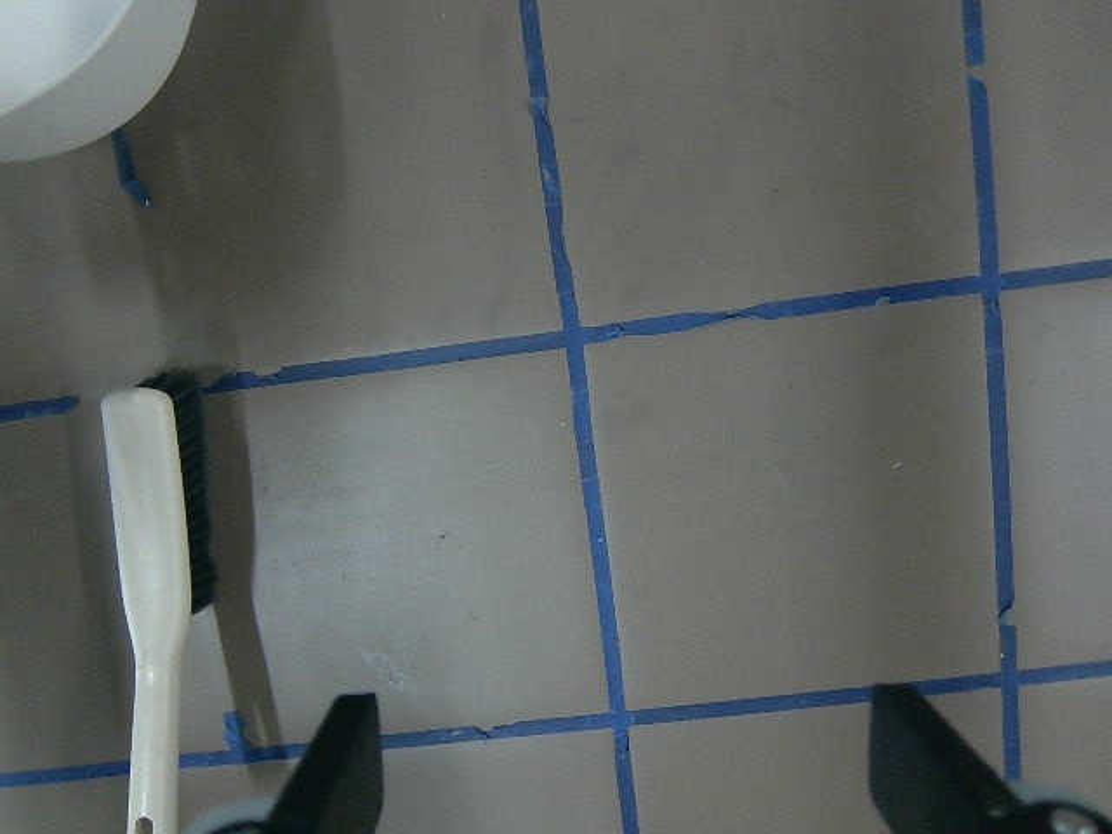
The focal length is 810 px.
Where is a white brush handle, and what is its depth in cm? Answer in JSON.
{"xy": [141, 433], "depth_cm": 43.2}
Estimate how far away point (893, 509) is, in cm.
47.5
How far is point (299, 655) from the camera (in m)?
0.506
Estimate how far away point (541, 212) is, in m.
0.459
